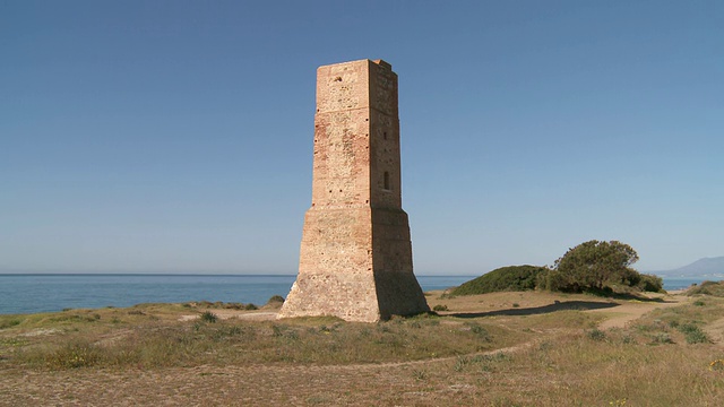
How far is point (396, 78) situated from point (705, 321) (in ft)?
44.3

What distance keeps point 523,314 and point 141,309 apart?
16822 millimetres

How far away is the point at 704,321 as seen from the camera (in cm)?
1873

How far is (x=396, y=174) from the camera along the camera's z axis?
71.2 ft

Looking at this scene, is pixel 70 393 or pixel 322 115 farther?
pixel 322 115

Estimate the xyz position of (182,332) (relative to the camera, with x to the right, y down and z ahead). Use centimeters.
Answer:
(-443, 320, 1435)

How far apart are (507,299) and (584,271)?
482 cm

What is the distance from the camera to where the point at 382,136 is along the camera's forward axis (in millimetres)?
21094

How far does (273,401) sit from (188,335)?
20.9ft

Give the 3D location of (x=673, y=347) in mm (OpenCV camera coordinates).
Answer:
(6501, 3009, 12125)

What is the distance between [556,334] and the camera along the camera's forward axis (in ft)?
57.2

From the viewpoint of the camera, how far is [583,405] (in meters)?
7.41

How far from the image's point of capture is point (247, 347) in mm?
13180

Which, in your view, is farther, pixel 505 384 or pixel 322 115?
pixel 322 115

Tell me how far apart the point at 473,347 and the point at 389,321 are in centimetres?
431

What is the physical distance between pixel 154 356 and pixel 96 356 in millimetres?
1103

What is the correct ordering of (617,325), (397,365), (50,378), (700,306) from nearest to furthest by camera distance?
(50,378) < (397,365) < (617,325) < (700,306)

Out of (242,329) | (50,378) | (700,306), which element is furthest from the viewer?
(700,306)

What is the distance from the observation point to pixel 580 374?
32.0 feet

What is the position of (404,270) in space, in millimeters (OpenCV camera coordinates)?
(1542, 2446, 21125)

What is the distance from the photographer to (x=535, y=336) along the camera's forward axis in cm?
1709

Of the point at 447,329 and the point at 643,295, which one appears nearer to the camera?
the point at 447,329

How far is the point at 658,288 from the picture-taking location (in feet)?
127
